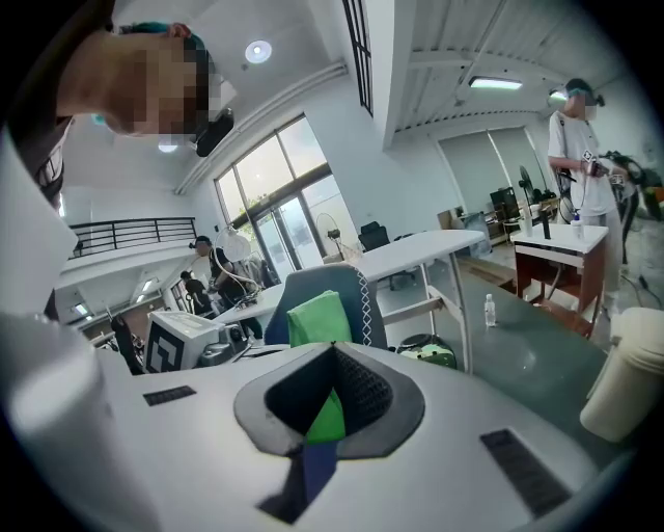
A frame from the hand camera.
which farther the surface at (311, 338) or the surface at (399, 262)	surface at (399, 262)
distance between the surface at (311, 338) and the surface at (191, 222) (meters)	6.23
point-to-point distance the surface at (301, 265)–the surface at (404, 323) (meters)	3.02
